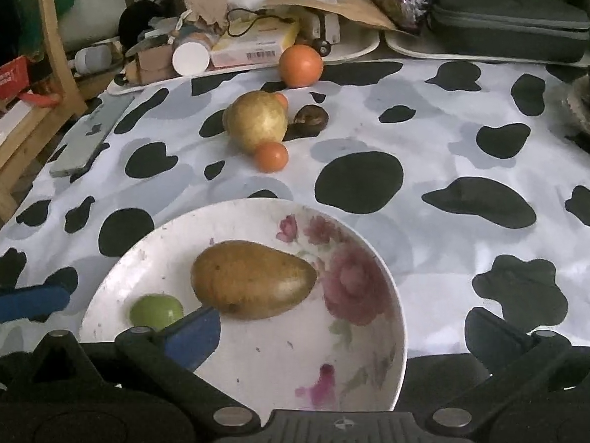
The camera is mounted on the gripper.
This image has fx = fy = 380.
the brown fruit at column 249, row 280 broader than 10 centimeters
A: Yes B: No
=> B
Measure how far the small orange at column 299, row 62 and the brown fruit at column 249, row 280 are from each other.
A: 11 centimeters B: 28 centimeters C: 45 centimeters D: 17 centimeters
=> B
